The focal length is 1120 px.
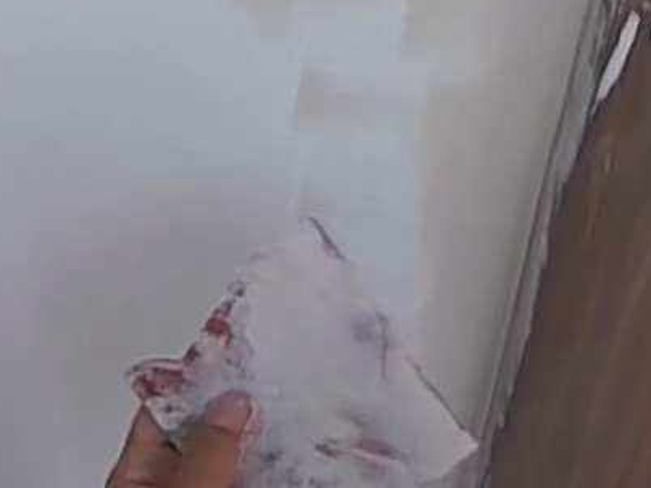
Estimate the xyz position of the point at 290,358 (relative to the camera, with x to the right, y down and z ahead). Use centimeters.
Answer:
(-1.5, 5.0, 49.3)

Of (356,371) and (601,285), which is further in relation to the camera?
(601,285)

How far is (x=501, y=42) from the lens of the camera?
0.512 m

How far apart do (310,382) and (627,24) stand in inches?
8.01

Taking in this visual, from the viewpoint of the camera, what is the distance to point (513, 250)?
0.622 meters

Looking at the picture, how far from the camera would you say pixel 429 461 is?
498 millimetres

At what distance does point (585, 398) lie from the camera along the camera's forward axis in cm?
69.9

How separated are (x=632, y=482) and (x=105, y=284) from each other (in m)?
0.421

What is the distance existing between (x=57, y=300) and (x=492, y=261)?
237 millimetres

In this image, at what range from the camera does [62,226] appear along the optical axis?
22.75 inches

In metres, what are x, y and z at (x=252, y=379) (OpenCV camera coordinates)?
(-0.032, 0.059, 0.495)

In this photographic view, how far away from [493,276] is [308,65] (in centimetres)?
18.2

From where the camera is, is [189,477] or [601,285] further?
[601,285]

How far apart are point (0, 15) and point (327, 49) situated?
14.8cm

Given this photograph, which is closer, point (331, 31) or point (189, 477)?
point (189, 477)

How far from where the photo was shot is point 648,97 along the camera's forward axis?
488 mm

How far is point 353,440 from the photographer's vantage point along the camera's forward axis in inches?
19.58

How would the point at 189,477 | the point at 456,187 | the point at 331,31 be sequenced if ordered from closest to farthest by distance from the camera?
the point at 189,477
the point at 331,31
the point at 456,187

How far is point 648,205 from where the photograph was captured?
0.551 metres

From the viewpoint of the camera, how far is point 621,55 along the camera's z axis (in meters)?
0.464

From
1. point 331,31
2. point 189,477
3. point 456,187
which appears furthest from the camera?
point 456,187

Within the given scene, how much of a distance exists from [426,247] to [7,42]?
0.244 m

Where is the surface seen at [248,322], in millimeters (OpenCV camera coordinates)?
(-33, 34, 494)
